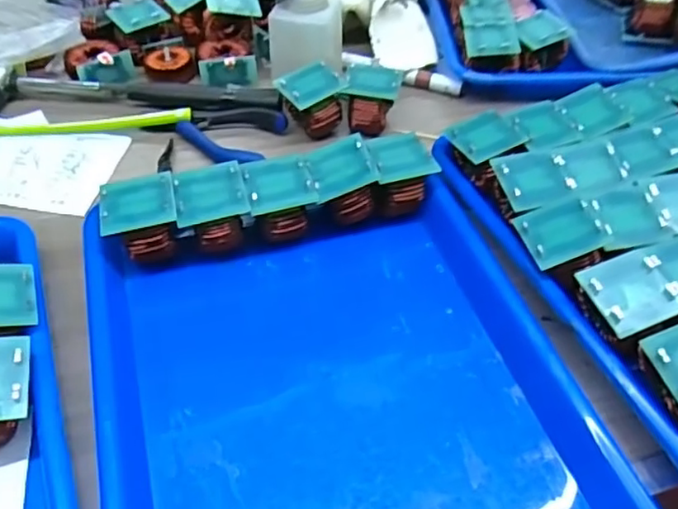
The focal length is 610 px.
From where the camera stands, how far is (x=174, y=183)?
0.405 metres

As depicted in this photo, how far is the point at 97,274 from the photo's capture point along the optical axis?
380mm

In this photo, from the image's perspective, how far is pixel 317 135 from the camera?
52.7cm

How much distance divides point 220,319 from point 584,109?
0.317 meters

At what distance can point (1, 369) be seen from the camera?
1.024 ft

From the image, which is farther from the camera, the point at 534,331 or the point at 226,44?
the point at 226,44

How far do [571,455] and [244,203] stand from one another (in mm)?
244

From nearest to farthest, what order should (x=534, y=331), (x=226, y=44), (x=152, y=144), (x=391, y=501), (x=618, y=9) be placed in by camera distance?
1. (x=391, y=501)
2. (x=534, y=331)
3. (x=152, y=144)
4. (x=226, y=44)
5. (x=618, y=9)

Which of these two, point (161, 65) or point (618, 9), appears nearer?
point (161, 65)

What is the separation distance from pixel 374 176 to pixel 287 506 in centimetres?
21.5

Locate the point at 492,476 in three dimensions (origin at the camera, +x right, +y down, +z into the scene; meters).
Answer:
(0.081, 0.117, 0.323)

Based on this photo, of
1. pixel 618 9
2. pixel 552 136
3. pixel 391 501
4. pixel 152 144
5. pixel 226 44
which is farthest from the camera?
pixel 618 9

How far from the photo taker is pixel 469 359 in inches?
14.72

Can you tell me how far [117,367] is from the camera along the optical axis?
0.343 meters

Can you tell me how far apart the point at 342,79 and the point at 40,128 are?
0.862 ft

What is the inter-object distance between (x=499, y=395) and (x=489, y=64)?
1.069 feet

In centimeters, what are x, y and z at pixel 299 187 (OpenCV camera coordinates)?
(-2.7, -4.5, 41.3)

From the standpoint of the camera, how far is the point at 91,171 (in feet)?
1.628

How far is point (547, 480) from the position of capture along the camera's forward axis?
0.322 meters

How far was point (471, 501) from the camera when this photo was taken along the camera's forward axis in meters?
0.315

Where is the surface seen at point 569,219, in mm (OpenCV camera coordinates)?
(147, -22, 392)

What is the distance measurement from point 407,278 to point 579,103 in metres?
0.203

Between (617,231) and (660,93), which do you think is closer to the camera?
(617,231)
